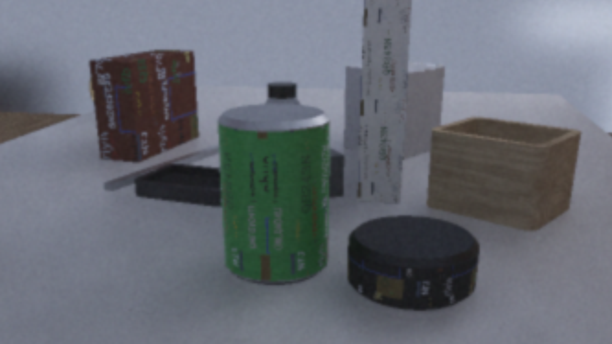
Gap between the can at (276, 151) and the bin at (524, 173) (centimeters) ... 15 cm
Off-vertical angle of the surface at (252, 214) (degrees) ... 0 deg
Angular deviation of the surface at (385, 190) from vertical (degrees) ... 0 deg
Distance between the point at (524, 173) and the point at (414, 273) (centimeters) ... 18 cm
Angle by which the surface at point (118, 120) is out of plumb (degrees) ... 0 deg
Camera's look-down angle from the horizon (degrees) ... 16 deg
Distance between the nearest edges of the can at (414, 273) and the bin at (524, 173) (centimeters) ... 10 cm
